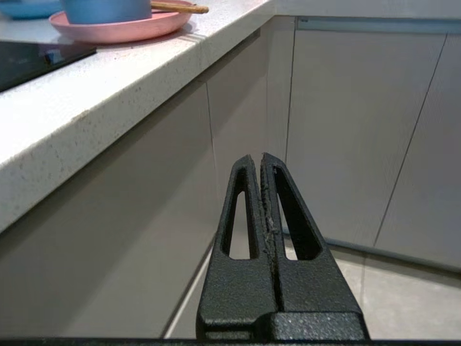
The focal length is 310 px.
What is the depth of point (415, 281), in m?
0.985
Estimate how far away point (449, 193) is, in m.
0.829
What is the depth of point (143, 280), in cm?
42.0
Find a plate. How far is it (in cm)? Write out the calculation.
Position in the image: (124, 31)
Endpoints: (55, 28), (182, 26)
Size in the image = sqrt((182 - 55)^2 + (28 - 26)^2) = 127 px
Real size: about 15.6 cm
Depth = focal length * real size / size in the image = 310 * 15.6 / 127 = 38.1 cm
